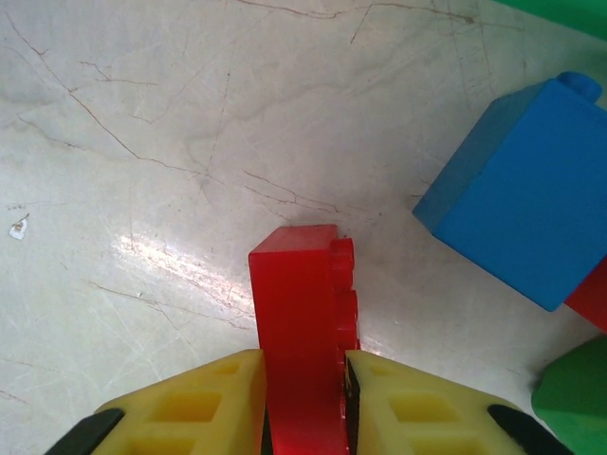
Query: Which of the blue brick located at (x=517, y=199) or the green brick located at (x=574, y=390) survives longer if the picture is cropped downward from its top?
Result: the green brick
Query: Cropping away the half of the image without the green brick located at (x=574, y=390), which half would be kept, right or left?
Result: right
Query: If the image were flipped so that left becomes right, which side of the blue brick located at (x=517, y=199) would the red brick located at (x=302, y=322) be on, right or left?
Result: right
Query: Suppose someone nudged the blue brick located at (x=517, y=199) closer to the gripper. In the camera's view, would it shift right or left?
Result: left
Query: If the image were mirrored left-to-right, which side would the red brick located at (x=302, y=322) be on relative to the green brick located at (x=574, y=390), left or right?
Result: right
